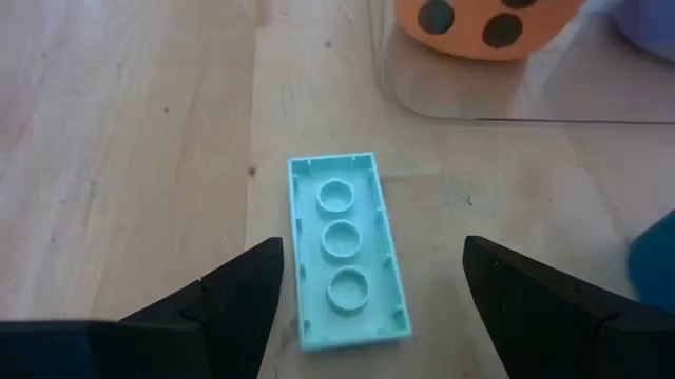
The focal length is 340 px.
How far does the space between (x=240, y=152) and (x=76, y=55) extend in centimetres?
10.3

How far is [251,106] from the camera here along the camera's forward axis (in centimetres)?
15.1

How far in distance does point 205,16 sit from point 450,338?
19.2cm

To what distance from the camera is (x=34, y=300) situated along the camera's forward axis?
0.350 feet

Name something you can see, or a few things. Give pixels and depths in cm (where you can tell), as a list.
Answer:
- tabletop (126,158): 13.5 cm
- orange dotted die (480,21): 14.6 cm
- clear bin (463,105)

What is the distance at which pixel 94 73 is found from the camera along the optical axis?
15.7cm

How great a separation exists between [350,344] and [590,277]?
88 mm

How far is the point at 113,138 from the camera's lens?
0.139 metres

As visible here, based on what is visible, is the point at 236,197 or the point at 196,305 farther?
the point at 236,197

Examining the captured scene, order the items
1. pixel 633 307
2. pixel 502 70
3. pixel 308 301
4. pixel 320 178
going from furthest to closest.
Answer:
pixel 502 70 > pixel 320 178 > pixel 308 301 > pixel 633 307

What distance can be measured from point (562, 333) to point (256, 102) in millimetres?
136

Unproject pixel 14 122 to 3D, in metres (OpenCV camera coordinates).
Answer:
(-0.135, -0.029, 0.141)

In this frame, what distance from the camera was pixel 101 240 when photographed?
0.385ft

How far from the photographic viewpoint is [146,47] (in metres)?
0.168

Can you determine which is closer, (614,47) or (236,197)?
(236,197)

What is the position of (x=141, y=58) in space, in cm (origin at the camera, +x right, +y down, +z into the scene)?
(-9.5, -6.5, 16.4)

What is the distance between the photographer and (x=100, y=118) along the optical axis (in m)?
0.144

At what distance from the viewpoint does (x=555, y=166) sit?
5.56 inches
